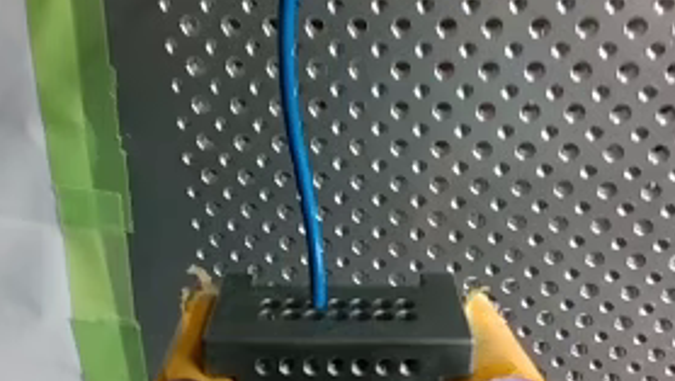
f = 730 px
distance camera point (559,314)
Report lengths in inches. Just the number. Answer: 15.6
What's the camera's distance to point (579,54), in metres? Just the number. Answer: 0.330
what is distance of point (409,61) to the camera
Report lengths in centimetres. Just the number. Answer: 34.2
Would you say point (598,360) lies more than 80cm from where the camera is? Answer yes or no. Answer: no
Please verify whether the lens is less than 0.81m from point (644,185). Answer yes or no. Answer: yes
